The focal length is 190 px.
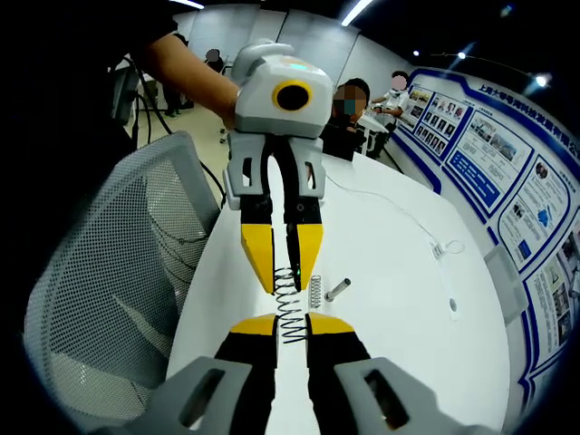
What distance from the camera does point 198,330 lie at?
0.194 metres

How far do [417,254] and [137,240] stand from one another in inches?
23.38

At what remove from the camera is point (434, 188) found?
7.614 feet

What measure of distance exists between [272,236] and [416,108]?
14.369ft

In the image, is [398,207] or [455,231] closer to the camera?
[398,207]

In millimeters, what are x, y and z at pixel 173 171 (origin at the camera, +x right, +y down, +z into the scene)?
(-181, -80, 241)

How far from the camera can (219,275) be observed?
0.839 ft

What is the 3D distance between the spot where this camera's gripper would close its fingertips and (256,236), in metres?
0.061

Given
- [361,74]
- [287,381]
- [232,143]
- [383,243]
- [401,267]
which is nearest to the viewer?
[232,143]

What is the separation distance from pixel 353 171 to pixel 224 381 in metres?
0.679

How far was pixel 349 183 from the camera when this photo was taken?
55.8 cm

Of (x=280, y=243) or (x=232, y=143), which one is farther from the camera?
(x=280, y=243)

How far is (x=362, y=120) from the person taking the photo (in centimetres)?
185.7

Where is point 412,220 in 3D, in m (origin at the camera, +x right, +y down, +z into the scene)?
(0.393, -0.013, 0.542)

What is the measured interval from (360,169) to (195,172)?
58.5 cm

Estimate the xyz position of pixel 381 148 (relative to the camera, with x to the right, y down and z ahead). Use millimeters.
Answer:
(1286, -1109, 2407)

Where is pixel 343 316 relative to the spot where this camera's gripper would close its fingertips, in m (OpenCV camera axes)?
(0.073, 0.082, 0.141)

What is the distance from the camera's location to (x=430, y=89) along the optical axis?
7.422ft

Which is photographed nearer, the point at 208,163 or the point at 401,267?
the point at 401,267

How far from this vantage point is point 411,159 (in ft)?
9.730

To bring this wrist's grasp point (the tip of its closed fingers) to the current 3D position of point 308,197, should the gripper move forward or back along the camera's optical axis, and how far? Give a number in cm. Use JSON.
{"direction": "forward", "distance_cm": 2.1}

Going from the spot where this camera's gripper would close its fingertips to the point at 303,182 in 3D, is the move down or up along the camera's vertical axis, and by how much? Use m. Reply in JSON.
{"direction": "up", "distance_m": 0.095}

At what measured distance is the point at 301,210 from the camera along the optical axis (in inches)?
5.63

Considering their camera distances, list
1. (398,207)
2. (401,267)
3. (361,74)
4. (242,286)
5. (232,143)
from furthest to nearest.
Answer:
(361,74) → (398,207) → (401,267) → (242,286) → (232,143)

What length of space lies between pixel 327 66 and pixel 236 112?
184.22 inches

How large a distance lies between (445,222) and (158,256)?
98.2 cm

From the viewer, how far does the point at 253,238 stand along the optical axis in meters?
0.128
